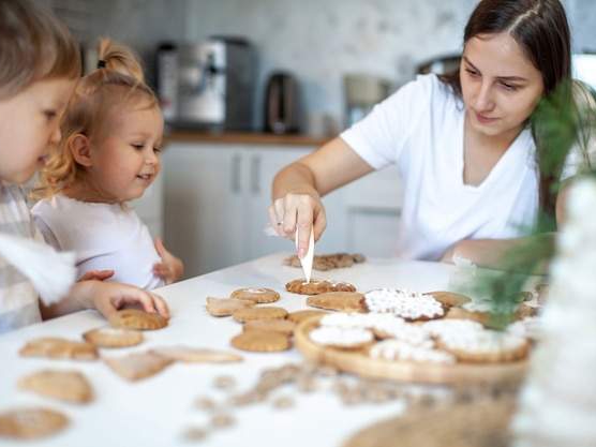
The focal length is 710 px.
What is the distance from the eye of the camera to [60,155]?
1.44 m

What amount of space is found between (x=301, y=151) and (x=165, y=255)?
5.57ft

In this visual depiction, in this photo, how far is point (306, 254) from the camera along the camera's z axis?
4.10ft

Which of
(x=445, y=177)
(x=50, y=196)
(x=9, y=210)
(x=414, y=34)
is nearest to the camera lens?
(x=9, y=210)

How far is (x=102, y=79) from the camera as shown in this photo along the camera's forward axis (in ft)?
4.88

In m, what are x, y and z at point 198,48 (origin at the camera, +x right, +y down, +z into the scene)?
(-0.51, -0.89, 3.62)

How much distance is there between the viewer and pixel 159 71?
3.74m

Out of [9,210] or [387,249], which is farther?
[387,249]

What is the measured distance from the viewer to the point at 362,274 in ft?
4.46

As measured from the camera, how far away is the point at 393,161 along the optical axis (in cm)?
185

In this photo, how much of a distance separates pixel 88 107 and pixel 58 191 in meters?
0.18

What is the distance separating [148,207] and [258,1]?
153 cm

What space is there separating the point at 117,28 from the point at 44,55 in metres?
2.77

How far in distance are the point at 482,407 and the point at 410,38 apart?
3279 mm

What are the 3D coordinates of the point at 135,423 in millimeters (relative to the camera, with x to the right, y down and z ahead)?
(-144, 178, 630)

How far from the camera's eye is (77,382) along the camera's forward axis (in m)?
0.69

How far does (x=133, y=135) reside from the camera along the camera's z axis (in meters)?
1.47

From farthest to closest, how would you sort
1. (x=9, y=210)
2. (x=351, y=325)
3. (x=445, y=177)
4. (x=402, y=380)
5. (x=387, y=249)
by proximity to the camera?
(x=387, y=249)
(x=445, y=177)
(x=9, y=210)
(x=351, y=325)
(x=402, y=380)

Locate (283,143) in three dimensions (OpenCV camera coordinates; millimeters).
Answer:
(-67, -370, 3256)

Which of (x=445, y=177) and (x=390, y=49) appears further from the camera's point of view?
(x=390, y=49)

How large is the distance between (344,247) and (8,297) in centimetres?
224

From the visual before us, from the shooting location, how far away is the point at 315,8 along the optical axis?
3.83m

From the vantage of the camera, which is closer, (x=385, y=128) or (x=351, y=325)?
(x=351, y=325)
